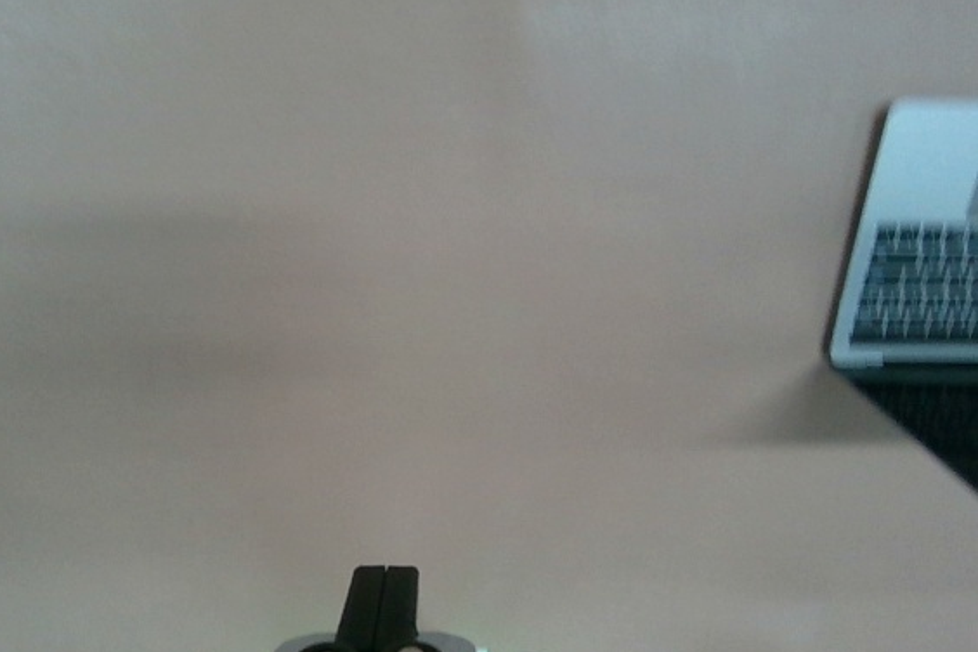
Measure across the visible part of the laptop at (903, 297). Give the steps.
Physical size ≈ 24.4 cm
Edges: (903, 99), (903, 425)
Size in pixels = 425 - 99 = 326 px
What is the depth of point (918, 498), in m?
0.63
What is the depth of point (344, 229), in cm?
52.4
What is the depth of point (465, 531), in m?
0.63
